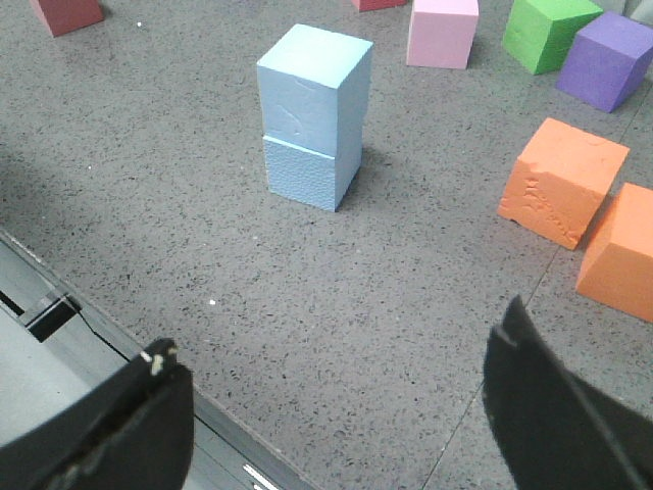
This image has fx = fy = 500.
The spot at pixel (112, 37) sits 22 inches from the camera.
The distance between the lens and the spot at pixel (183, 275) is 15 inches.
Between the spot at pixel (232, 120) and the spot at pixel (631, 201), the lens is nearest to the spot at pixel (631, 201).
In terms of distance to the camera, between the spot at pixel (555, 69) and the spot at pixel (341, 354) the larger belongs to the spot at pixel (555, 69).
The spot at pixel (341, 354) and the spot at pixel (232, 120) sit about 10 inches from each other.
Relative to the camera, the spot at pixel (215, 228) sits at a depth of 16 inches.
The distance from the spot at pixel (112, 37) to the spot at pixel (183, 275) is 14 inches.
